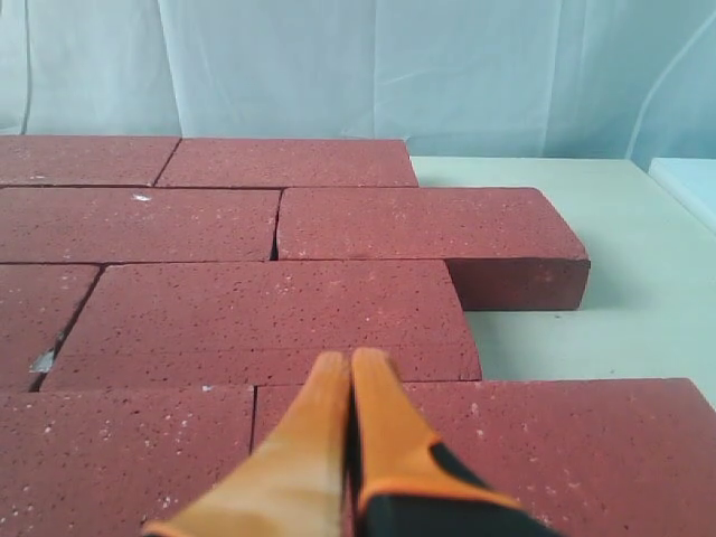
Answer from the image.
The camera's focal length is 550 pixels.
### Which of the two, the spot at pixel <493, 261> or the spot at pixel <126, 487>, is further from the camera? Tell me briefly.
The spot at pixel <493, 261>, by depth.

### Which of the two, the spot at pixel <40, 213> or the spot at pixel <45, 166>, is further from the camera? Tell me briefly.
The spot at pixel <45, 166>, by depth.

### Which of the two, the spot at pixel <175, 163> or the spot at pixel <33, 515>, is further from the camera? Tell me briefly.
The spot at pixel <175, 163>, by depth.

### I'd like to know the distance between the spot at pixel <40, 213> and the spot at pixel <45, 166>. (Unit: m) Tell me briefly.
Somewhere around 0.099m.

